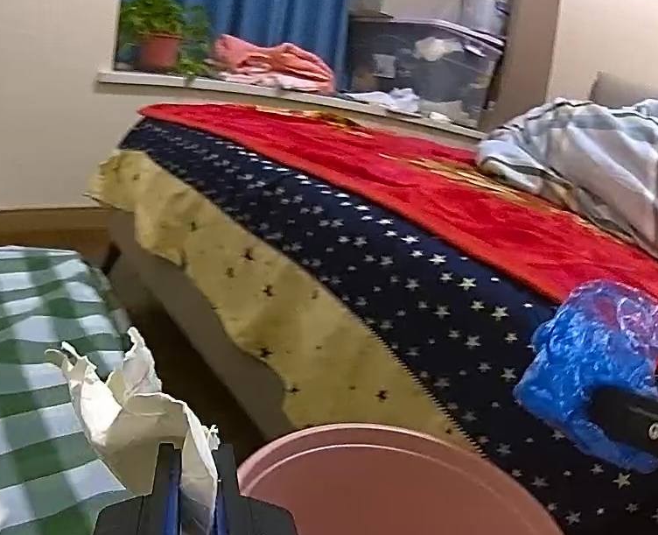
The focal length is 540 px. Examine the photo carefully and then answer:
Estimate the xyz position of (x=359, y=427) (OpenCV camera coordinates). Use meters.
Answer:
(0.026, 0.119, 0.397)

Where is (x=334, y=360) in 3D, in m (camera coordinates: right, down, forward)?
(0.007, 0.090, 0.527)

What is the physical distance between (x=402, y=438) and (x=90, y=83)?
1.420 meters

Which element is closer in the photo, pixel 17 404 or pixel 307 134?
pixel 17 404

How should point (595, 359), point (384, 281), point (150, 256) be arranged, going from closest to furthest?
point (595, 359) < point (384, 281) < point (150, 256)

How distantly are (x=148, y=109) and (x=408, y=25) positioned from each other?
63.35 inches

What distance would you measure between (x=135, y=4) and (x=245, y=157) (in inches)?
50.44

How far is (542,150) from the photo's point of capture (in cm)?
100.5

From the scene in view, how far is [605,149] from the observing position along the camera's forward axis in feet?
2.699

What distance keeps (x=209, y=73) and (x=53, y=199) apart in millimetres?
676

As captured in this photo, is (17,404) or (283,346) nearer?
(17,404)

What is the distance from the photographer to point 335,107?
1930mm

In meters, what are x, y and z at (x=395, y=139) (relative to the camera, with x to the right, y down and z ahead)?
(0.160, -0.290, 1.209)

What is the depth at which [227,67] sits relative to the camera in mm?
1823

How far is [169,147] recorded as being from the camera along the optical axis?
2.976ft

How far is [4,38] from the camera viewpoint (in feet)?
3.910

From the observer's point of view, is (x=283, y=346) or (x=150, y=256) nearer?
(x=283, y=346)

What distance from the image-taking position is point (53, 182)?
1443 mm

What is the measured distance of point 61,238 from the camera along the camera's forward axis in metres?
1.445

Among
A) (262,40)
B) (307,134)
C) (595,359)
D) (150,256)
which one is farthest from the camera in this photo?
(262,40)

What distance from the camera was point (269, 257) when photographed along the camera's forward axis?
63.2cm

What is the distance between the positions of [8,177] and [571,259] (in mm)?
1455

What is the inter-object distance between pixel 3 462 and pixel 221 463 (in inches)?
8.87
